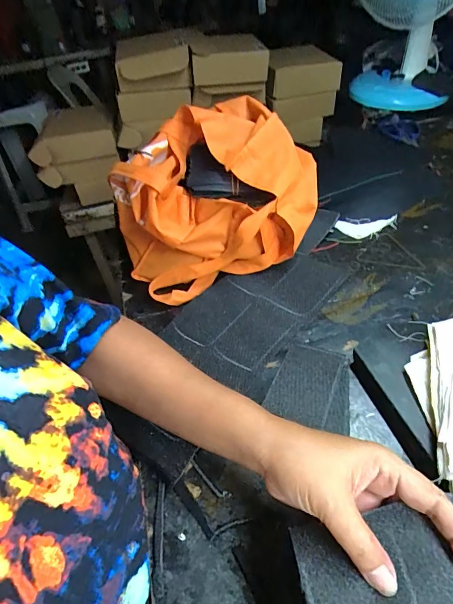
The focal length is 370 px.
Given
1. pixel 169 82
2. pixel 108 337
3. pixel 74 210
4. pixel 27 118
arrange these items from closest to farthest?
pixel 108 337 < pixel 169 82 < pixel 74 210 < pixel 27 118

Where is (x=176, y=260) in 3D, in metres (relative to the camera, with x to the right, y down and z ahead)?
(-0.070, -0.058, 0.522)

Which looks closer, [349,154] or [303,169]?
[303,169]

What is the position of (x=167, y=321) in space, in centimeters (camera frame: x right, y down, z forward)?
(-7.8, 2.6, 48.8)

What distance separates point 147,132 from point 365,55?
82.5cm

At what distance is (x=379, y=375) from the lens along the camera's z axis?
0.384m

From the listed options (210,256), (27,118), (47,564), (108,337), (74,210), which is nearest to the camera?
(47,564)

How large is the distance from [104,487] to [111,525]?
0.110 feet

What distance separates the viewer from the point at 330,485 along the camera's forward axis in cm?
24.4

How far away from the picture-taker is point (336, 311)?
18.73 inches

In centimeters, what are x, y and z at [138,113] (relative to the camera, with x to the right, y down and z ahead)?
(-25.1, -53.5, 105.1)

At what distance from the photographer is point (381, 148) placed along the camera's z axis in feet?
2.306

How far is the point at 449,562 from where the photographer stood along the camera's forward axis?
23.2 cm

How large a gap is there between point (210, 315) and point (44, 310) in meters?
0.229

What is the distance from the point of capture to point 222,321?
478mm

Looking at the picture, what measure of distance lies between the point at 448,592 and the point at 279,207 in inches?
15.37

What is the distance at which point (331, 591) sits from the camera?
0.759ft

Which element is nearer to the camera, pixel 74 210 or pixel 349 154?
pixel 349 154

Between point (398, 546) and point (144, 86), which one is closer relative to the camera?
point (398, 546)

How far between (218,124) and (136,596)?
52.5 centimetres

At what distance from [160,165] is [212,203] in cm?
12.5

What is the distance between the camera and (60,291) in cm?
31.0

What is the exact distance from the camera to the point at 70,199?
1.221 m
